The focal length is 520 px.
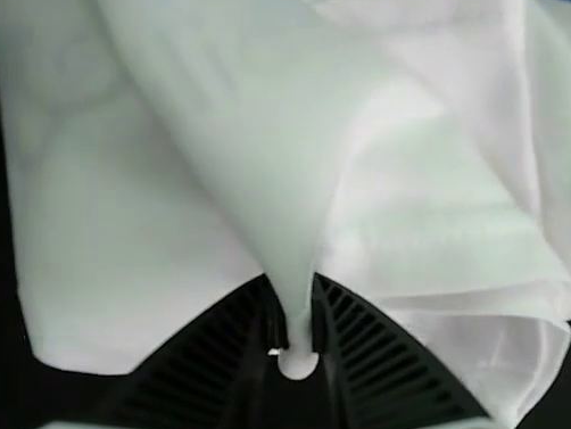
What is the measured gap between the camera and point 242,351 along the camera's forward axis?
0.338 ft

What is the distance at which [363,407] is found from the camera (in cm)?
8.7

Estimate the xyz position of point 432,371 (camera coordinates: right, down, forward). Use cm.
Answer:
(2.6, 2.8, 9.3)

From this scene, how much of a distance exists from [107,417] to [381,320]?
5.4 centimetres

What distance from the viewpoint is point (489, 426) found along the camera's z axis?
7.9cm

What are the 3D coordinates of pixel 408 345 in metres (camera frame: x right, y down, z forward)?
(0.024, 0.025, 0.099)

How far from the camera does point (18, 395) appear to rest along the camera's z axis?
21.2 centimetres

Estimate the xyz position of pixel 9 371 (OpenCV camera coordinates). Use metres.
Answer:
(-0.108, 0.061, 0.210)

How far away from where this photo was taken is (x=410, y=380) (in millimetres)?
91

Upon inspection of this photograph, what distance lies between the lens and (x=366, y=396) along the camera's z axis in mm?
89

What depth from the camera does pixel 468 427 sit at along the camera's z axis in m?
0.08

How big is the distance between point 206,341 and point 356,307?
3.2cm

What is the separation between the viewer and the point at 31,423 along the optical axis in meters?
0.21

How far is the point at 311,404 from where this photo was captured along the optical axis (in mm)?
215
